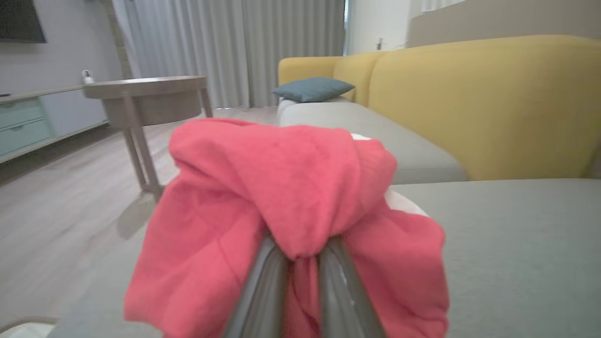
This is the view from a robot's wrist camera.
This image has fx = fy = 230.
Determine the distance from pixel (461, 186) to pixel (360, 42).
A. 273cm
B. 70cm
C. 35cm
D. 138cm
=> A
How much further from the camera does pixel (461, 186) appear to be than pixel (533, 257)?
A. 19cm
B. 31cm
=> A
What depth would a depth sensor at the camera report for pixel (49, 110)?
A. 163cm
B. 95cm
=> A
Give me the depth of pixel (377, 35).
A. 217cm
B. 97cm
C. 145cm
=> A
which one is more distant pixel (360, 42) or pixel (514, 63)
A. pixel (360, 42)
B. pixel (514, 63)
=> A
